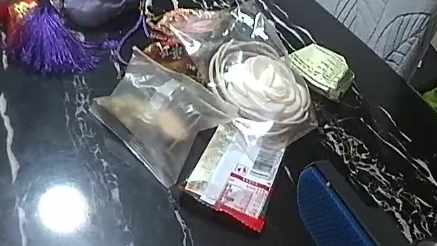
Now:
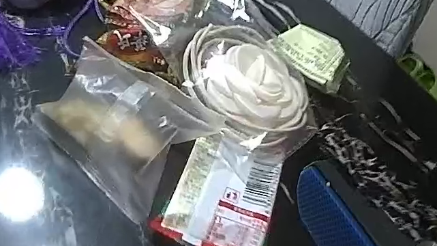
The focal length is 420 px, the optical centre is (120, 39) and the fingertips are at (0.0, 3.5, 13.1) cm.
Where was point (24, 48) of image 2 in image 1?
[84, 57]
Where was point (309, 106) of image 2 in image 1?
[311, 108]
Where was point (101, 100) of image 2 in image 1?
[143, 92]
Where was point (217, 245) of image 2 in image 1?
[227, 205]
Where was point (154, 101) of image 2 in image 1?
[183, 94]
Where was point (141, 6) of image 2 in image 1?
[179, 25]
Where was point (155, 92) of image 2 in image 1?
[184, 88]
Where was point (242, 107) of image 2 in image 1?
[253, 103]
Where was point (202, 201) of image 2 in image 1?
[217, 172]
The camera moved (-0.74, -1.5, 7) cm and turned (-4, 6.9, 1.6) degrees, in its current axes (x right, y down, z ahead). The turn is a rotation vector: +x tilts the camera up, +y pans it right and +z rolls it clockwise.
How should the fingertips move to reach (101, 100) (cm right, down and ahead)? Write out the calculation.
Same point in image 1: (143, 92)
Lens distortion: small
Without the rotation = (143, 92) rotated by (4, -6.9, -1.6) degrees = (93, 62)
Shift in y = 62 - 100 = -38 px
Pixels from centre = 62 - 39 = 23 px
Depth = (focal length · move down - pixels from centre · move ahead) / shift = (420 · (-1.5) - 23 · 7) / (-38) = (-630 - 161) / (-38) = -791 / (-38) = 20.8 cm
Right of the camera = (x - centre x) · depth / focal length = (101 - 120) · 20.8 / 420 = -0.9 cm
Down from the camera = (y - centre y) · depth / focal length = (100 - 39) · 20.8 / 420 = 3.0 cm
From the fingertips = (right, down, depth) - fingertips = (-0.9, 3.0, 20.8) - (0.0, 3.5, 13.1) = (-0.9, -0.5, 7.7) cm
Between the fingers? no
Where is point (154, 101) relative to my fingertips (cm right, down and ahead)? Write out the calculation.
Same point in image 1: (183, 94)
Lens distortion: small
Without the rotation = (183, 94) rotated by (4, -6.9, -1.6) degrees = (133, 63)
Shift in y = 63 - 101 = -38 px
Pixels from centre = 63 - 39 = 24 px
Depth = (focal length · move down - pixels from centre · move ahead) / shift = (420 · (-1.5) - 24 · 7) / (-38) = (-630 - 168) / (-38) = -798 / (-38) = 21.0 cm
Right of the camera = (x - centre x) · depth / focal length = (154 - 120) · 21.0 / 420 = 1.7 cm
Down from the camera = (y - centre y) · depth / focal length = (101 - 39) · 21.0 / 420 = 3.1 cm
From the fingertips = (right, down, depth) - fingertips = (1.7, 3.1, 21.0) - (0.0, 3.5, 13.1) = (1.7, -0.4, 7.9) cm
Between the fingers? no
